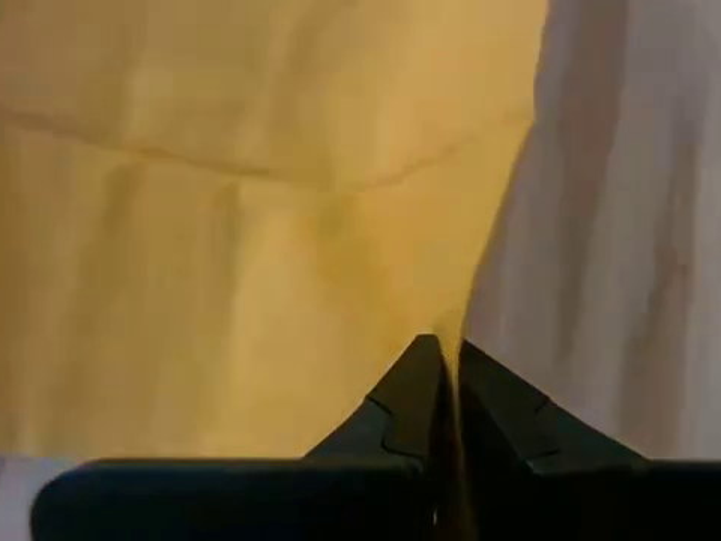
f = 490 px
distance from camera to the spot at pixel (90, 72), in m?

0.178 metres.

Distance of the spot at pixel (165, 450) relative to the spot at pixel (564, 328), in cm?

15.7 centimetres.

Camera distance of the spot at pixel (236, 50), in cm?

18.6 centimetres.

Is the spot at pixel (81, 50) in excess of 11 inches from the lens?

No.

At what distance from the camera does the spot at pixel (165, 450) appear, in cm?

16.9 centimetres.

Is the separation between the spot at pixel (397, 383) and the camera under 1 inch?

No.

